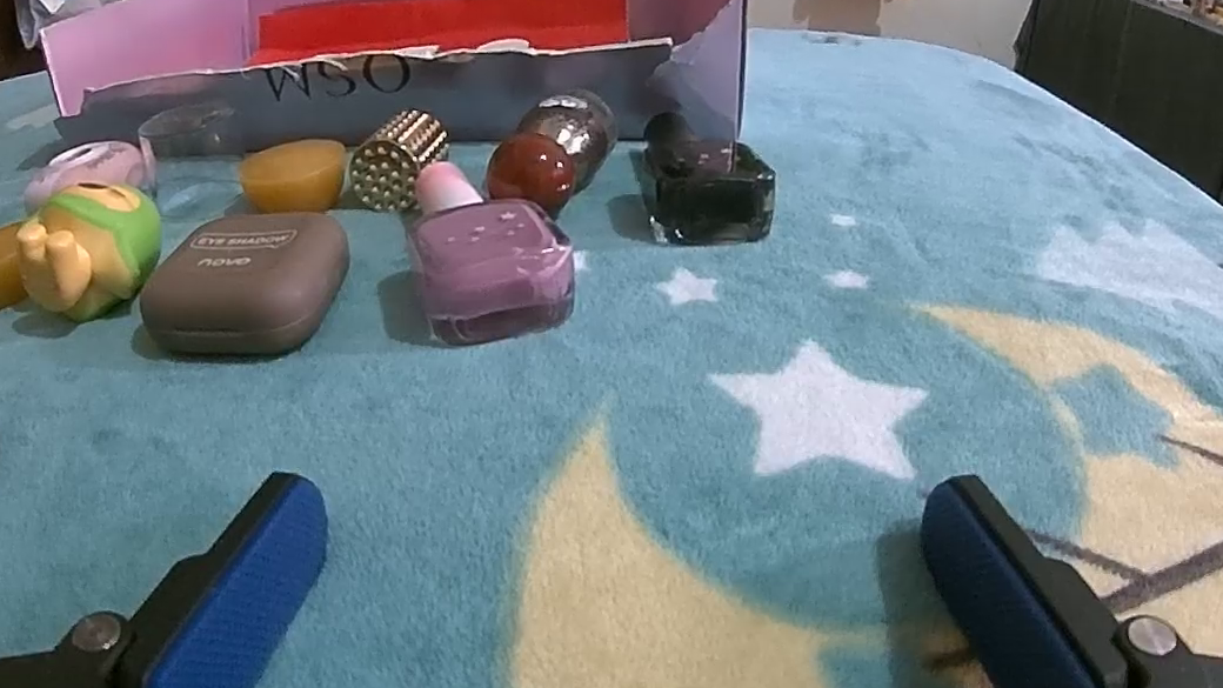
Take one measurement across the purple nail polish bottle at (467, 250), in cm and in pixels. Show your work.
Actual size: about 3.4 cm
Opposite edges: (414, 262), (559, 230)
Size in pixels = sqrt((559 - 414)^2 + (262 - 230)^2) = 148 px
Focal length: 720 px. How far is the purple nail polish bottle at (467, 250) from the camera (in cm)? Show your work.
Distance = focal length * actual size / size in pixels = 720 * 3.4 / 148 = 16.5 cm
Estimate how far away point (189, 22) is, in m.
0.366
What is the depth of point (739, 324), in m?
0.166
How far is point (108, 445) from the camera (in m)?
0.122
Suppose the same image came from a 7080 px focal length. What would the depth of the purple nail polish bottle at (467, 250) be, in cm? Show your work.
Distance = focal length * actual size / size in pixels = 7080 * 3.4 / 148 = 162.6 cm
